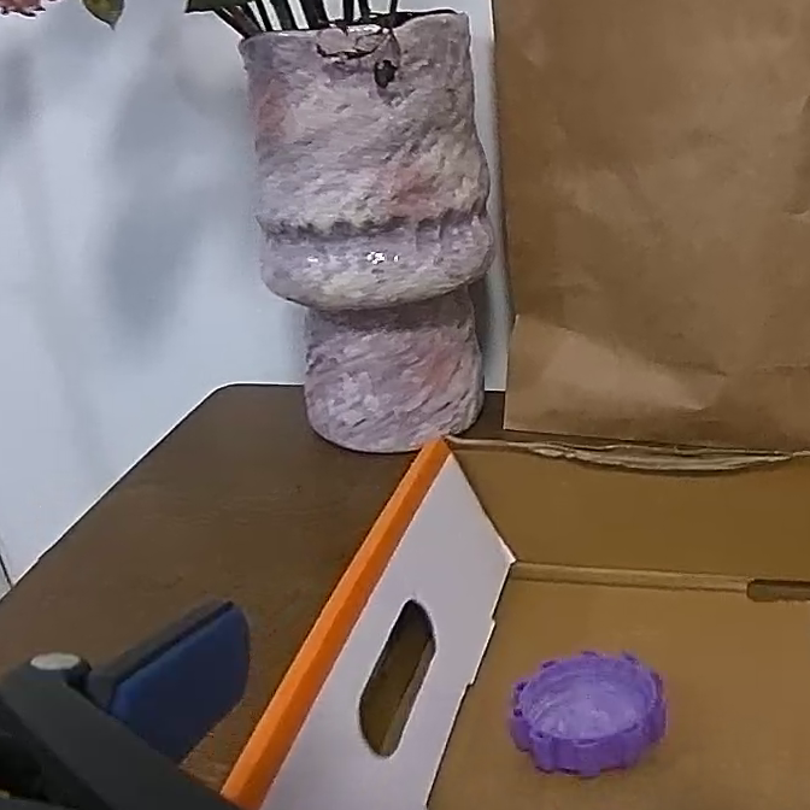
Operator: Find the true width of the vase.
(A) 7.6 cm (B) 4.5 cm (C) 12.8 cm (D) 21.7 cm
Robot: C
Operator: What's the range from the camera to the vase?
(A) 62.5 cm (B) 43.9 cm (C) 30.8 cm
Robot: B
